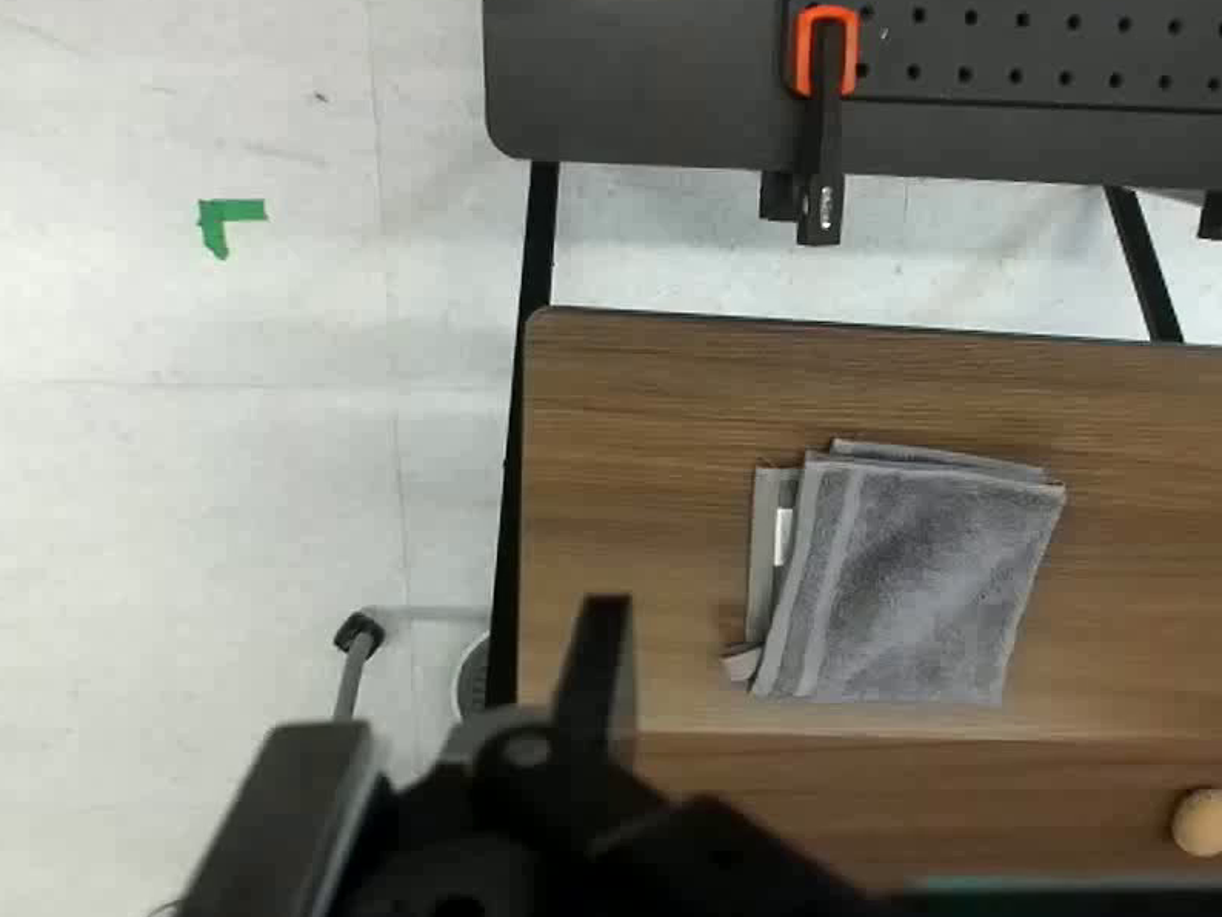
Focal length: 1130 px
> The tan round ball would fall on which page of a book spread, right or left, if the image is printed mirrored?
left
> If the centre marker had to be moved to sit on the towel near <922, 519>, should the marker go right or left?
right
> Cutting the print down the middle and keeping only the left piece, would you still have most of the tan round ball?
no
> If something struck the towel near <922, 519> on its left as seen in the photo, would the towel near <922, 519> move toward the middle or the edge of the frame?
the edge
